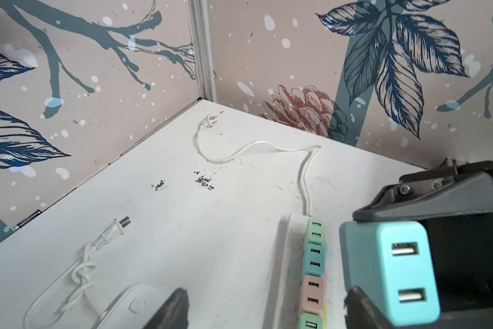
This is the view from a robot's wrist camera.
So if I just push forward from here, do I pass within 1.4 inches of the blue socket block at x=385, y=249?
Nope.

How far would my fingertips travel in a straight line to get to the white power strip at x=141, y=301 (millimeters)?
Roughly 316 millimeters.

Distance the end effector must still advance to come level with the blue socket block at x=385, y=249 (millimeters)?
Roughly 17 millimeters.

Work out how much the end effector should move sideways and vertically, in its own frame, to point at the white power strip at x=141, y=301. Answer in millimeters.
Left 168 millimeters, then down 220 millimeters.

